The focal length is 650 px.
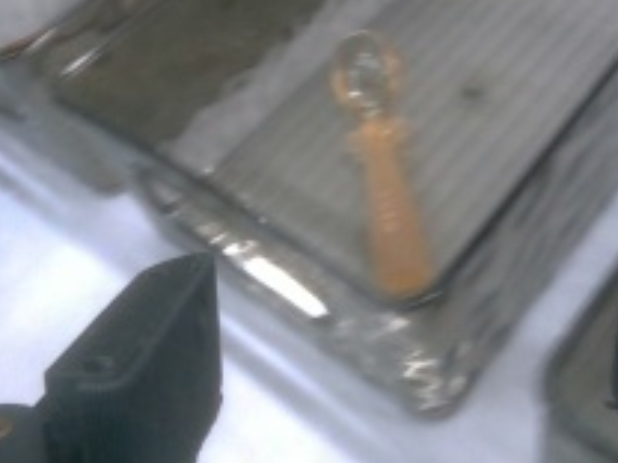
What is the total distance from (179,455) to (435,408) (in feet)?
0.425

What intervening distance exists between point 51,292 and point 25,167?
0.270ft

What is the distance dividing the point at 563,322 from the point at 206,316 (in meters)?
0.155

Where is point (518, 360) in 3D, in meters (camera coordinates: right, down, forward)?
(0.068, 0.042, 0.204)

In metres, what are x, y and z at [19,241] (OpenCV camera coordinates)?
(-0.127, 0.005, 0.295)

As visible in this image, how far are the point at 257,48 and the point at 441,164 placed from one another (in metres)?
0.094

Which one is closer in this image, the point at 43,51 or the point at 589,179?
the point at 589,179

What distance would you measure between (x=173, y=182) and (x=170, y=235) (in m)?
0.073

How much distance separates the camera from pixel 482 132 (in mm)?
263

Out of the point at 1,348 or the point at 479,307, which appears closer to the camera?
the point at 479,307

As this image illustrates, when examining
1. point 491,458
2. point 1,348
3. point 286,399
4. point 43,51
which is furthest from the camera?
point 1,348

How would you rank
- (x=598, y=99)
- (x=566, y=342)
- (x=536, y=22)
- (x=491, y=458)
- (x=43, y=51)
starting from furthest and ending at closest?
(x=536, y=22) → (x=43, y=51) → (x=491, y=458) → (x=598, y=99) → (x=566, y=342)

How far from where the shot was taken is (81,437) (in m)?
0.067

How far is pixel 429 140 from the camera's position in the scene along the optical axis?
0.877ft

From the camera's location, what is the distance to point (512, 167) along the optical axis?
24.9 cm

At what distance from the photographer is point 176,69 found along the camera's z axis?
25.4 cm

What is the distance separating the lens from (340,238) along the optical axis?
24.9 cm

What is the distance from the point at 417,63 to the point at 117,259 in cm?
15.8

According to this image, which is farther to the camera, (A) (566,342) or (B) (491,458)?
(B) (491,458)

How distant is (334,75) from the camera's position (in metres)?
0.303

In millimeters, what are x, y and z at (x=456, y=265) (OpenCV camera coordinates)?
(33, 8, 142)

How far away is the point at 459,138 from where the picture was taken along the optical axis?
26.4cm

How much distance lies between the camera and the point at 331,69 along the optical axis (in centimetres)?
30.8
